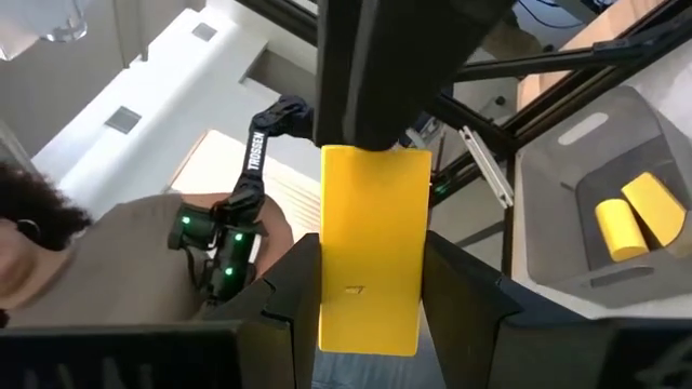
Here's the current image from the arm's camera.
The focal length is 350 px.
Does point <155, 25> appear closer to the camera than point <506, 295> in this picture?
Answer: no
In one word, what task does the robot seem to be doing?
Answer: Sorting
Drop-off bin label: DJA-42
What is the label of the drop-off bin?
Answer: The drop-off bin is labelled DJA-42.
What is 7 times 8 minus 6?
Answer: It is 50.
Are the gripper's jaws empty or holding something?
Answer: Holding something
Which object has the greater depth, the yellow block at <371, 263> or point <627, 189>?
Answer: point <627, 189>
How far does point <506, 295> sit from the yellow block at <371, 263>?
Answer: about 4cm
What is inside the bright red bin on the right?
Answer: The bin is grey, not red.
